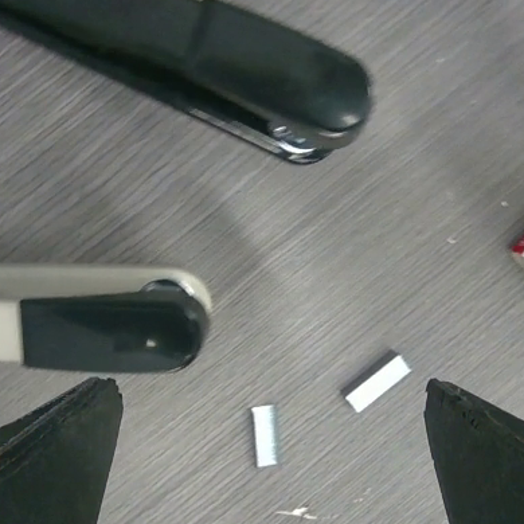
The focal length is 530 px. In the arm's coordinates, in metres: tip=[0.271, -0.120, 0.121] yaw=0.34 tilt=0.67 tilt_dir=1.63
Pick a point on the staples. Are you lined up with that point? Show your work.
Staples: pixel (265, 435)
Where the gripper would land if lowered straight down: (222, 310)
Error right in the image ≈ 0.021 m
Error up in the image ≈ -0.066 m
Image right, in the arm's axes = (cos(yaw), sin(yaw)) = (cos(0.34), sin(0.34)) = (0.943, 0.333)
Image up, in the arm's axes = (-sin(yaw), cos(yaw)) = (-0.333, 0.943)
Move = error right × image right + error up × image up = 0.021 × (0.943, 0.333) + (-0.066) × (-0.333, 0.943) = (0.042, -0.055) m
Target = tip + move = (0.271, -0.120) + (0.042, -0.055) = (0.313, -0.175) m
Distance to move = √(0.042² + (-0.055)²) = 0.069 m
Lined up (within 0.02 m)? 0.069 ≥ 0.02, so no
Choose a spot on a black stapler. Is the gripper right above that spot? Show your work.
Black stapler: pixel (241, 73)
Where the gripper would land if lowered straight down: (222, 310)
Error right in the image ≈ -0.001 m
Error up in the image ≈ 0.091 m
Image right, in the arm's axes = (cos(yaw), sin(yaw)) = (cos(0.34), sin(0.34)) = (0.943, 0.333)
Image up, in the arm's axes = (-sin(yaw), cos(yaw)) = (-0.333, 0.943)
Move = error right × image right + error up × image up = -0.001 × (0.943, 0.333) + 0.091 × (-0.333, 0.943) = (-0.031, 0.085) m
Target = tip + move = (0.271, -0.120) + (-0.031, 0.085) = (0.240, -0.035) m
Distance to move = √((-0.031)² + 0.085²) = 0.090 m
Lined up (within 0.02 m)? 0.090 ≥ 0.02, so no
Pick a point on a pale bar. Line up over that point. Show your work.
Pale bar: pixel (53, 328)
Where the gripper would land if lowered straight down: (222, 310)
Error right in the image ≈ -0.066 m
Error up in the image ≈ 0.008 m, after correcting for the viewing angle (in raw pixels, the point is below the landing spot)
Image right, in the arm's axes = (cos(yaw), sin(yaw)) = (cos(0.34), sin(0.34)) = (0.943, 0.333)
Image up, in the arm's axes = (-sin(yaw), cos(yaw)) = (-0.333, 0.943)
Move = error right × image right + error up × image up = -0.066 × (0.943, 0.333) + 0.008 × (-0.333, 0.943) = (-0.065, -0.014) m
Target = tip + move = (0.271, -0.120) + (-0.065, -0.014) = (0.206, -0.134) m
Distance to move = √((-0.065)² + (-0.014)²) = 0.066 m
Lined up already (within 0.02 m)? 0.066 ≥ 0.02, so no
